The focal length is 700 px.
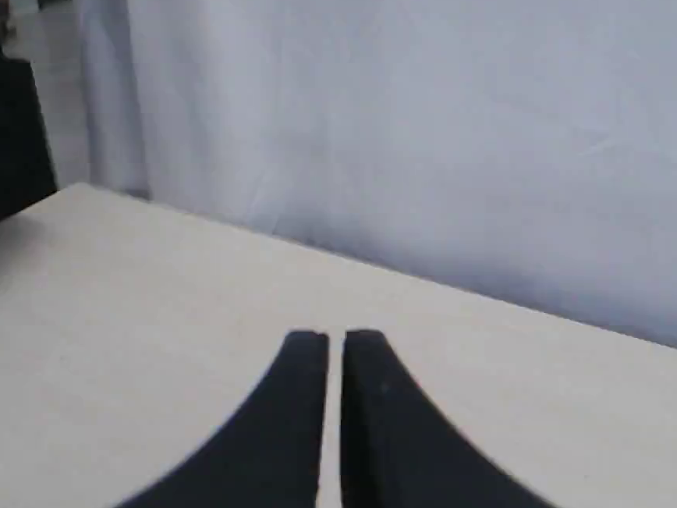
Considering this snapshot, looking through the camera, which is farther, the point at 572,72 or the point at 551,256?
the point at 551,256

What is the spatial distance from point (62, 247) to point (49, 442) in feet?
1.155

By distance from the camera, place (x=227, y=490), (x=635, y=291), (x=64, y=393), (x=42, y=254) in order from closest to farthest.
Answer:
(x=227, y=490), (x=64, y=393), (x=635, y=291), (x=42, y=254)

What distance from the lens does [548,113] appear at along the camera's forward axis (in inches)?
27.19

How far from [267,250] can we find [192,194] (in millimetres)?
187

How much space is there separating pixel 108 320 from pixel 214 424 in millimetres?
209

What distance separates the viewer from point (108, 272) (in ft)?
2.745

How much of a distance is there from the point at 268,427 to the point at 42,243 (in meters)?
0.903

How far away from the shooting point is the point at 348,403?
4.03 inches

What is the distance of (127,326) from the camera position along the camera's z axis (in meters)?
0.743

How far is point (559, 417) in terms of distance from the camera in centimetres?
62.3

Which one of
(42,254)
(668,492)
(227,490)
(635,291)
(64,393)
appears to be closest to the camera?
(227,490)

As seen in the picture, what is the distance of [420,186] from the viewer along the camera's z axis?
80.2 cm

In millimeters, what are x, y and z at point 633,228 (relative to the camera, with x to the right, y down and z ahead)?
(295, -26, 707)

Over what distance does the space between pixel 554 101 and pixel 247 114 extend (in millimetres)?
381

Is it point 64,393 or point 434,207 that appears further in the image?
point 434,207

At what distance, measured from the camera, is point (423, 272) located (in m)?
0.858

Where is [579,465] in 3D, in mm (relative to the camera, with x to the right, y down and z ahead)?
(194, 170, 576)

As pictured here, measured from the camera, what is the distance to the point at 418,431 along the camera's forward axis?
84mm

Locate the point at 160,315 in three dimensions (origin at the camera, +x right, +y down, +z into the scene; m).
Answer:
(-0.194, 0.067, 0.759)

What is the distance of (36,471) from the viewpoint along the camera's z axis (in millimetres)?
574

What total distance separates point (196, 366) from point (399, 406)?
61.8 centimetres

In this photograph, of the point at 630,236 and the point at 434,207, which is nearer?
the point at 630,236
